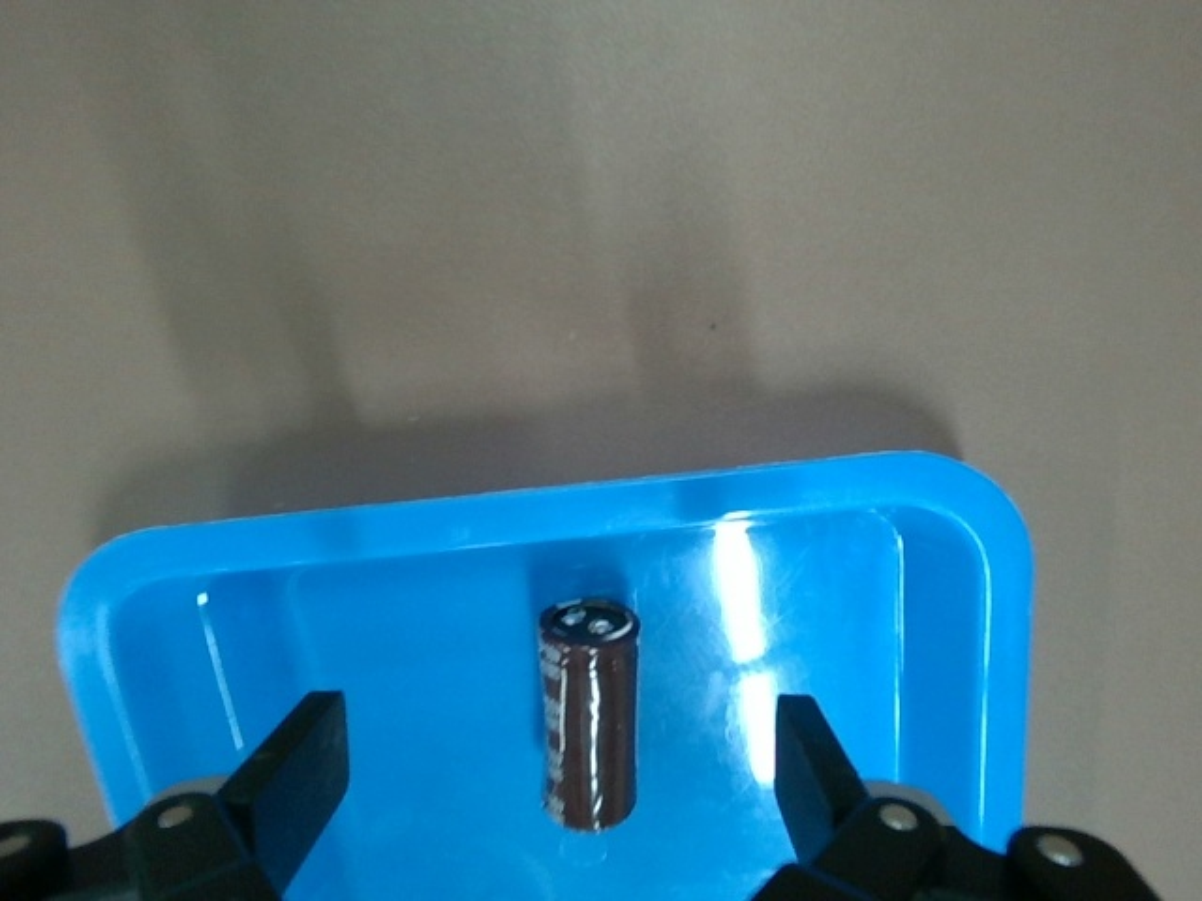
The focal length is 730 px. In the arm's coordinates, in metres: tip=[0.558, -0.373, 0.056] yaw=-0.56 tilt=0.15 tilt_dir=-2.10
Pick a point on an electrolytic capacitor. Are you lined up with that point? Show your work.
Electrolytic capacitor: pixel (590, 714)
Where the gripper would land: (568, 657)
Gap right in the image: about 0.005 m
Gap up in the image: about -0.017 m
Image right, in the arm's axes = (cos(yaw), sin(yaw)) = (cos(-0.56), sin(-0.56)) = (0.847, -0.531)
Image up, in the arm's axes = (-sin(yaw), cos(yaw)) = (0.531, 0.847)
Move = gap right * image right + gap up * image up = 0.005 * (0.847, -0.531) + (-0.017) * (0.531, 0.847) = (-0.005, -0.017) m
Goal = tip + move = (0.558, -0.373) + (-0.005, -0.017) = (0.553, -0.390) m
Length of the move = sqrt((-0.005)^2 + (-0.017)^2) = 0.018 m
Lined up (within 0.02 m)? 0.018 < 0.02, so yes
